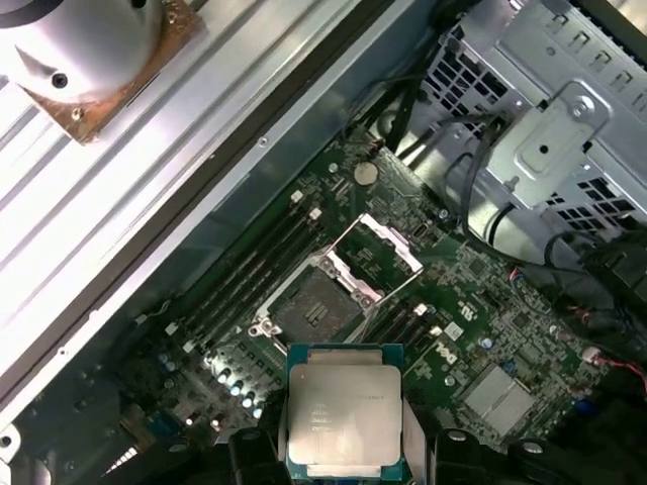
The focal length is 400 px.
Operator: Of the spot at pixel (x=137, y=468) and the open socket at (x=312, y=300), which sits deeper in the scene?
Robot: The open socket at (x=312, y=300) is the farther one.
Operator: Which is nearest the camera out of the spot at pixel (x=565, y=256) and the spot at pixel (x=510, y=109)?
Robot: Looks like the spot at pixel (x=510, y=109).
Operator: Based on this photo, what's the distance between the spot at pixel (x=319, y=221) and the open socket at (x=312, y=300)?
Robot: That's roughly 0.066 meters.
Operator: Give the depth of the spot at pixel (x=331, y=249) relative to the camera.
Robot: It's roughly 0.329 meters from the lens.
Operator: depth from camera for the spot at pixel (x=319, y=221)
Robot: The camera is 0.328 meters from the spot at pixel (x=319, y=221).
